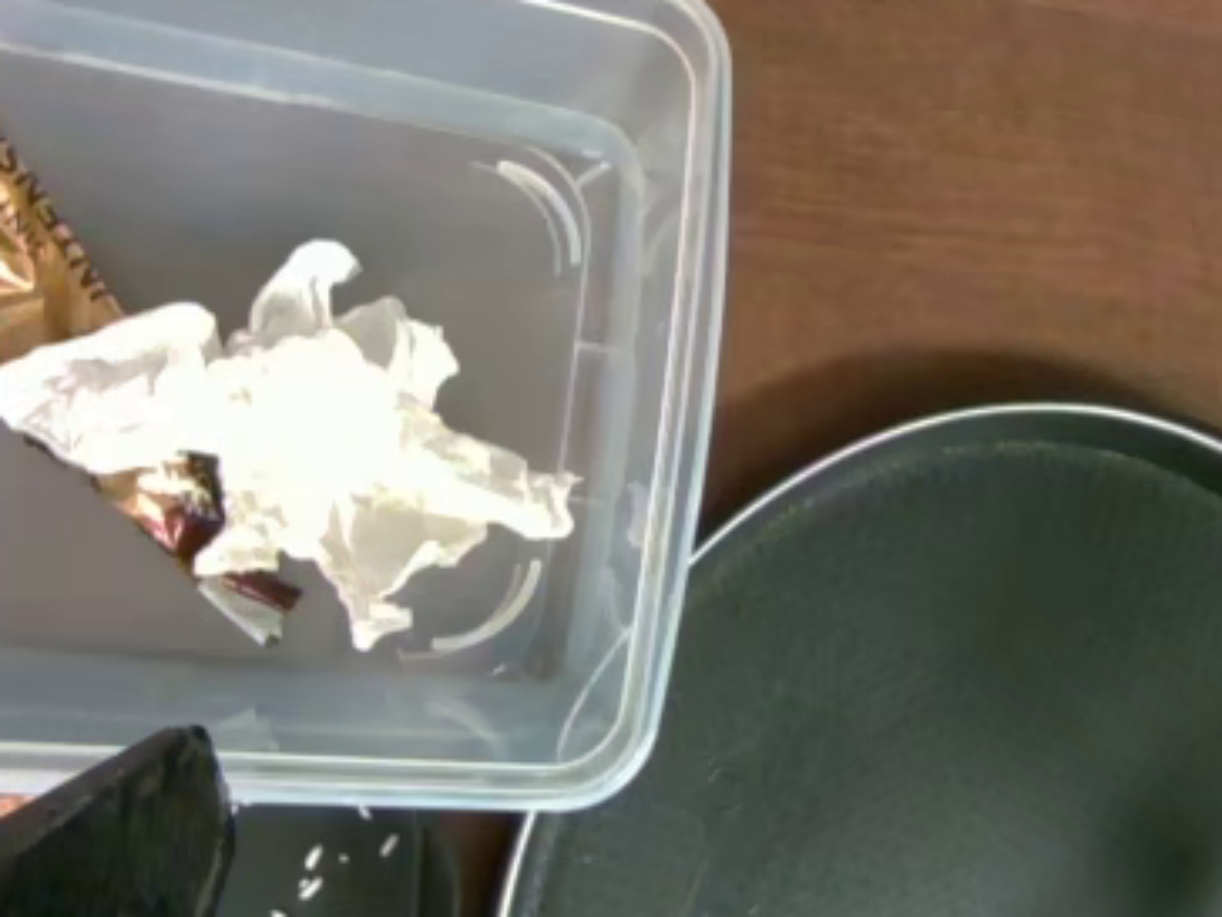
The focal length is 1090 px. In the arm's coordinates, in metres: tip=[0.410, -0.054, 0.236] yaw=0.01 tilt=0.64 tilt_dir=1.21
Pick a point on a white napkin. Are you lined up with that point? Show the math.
White napkin: at (370, 492)
Where the gripper would land if it went straight down: (550, 612)
Error right in the image ≈ -0.050 m
Error up in the image ≈ 0.033 m
Image right, in the arm's axes = (cos(yaw), sin(yaw)) = (cos(0.01), sin(0.01)) = (1.000, 0.010)
Image up, in the arm's axes = (-sin(yaw), cos(yaw)) = (-0.010, 1.000)
Move = error right * image right + error up * image up = -0.050 * (1.000, 0.010) + 0.033 * (-0.010, 1.000) = (-0.050, 0.033) m
Target = tip + move = (0.410, -0.054) + (-0.050, 0.033) = (0.360, -0.021) m
Length of the move = sqrt((-0.050)^2 + 0.033^2) = 0.060 m
Lined up (within 0.02 m)? 0.060 >= 0.02, so no
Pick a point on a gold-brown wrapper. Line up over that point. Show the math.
Gold-brown wrapper: at (11, 277)
Where the gripper would land if it went straight down: (550, 612)
Error right in the image ≈ -0.143 m
Error up in the image ≈ 0.087 m
Image right, in the arm's axes = (cos(yaw), sin(yaw)) = (cos(0.01), sin(0.01)) = (1.000, 0.010)
Image up, in the arm's axes = (-sin(yaw), cos(yaw)) = (-0.010, 1.000)
Move = error right * image right + error up * image up = -0.143 * (1.000, 0.010) + 0.087 * (-0.010, 1.000) = (-0.144, 0.086) m
Target = tip + move = (0.410, -0.054) + (-0.144, 0.086) = (0.266, 0.032) m
Length of the move = sqrt((-0.144)^2 + 0.086^2) = 0.168 m
Already lined up (within 0.02 m)? 0.168 >= 0.02, so no
